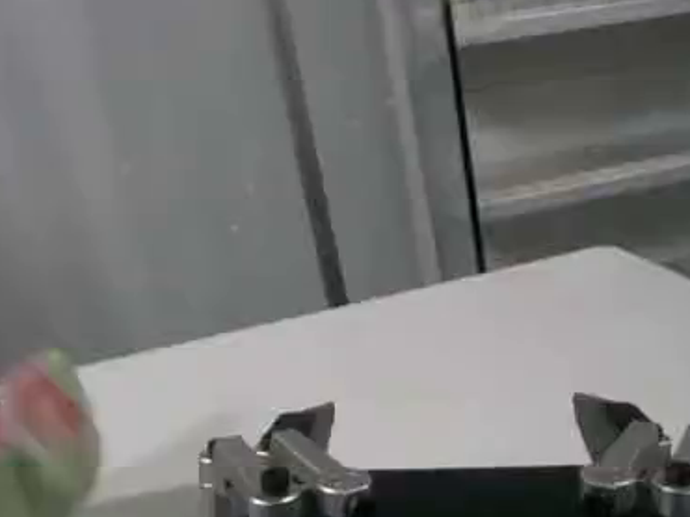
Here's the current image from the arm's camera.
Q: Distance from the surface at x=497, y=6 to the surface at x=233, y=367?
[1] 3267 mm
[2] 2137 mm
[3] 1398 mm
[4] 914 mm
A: [3] 1398 mm
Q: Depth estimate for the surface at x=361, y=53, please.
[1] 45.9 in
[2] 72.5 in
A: [2] 72.5 in
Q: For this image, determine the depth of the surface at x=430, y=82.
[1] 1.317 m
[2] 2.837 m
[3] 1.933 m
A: [1] 1.317 m
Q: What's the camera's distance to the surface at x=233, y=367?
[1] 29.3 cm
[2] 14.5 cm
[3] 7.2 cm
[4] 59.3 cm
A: [4] 59.3 cm
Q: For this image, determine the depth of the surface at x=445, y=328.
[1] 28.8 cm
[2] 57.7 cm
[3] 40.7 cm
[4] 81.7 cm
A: [2] 57.7 cm
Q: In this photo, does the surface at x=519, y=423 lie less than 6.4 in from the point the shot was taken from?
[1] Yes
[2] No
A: [2] No
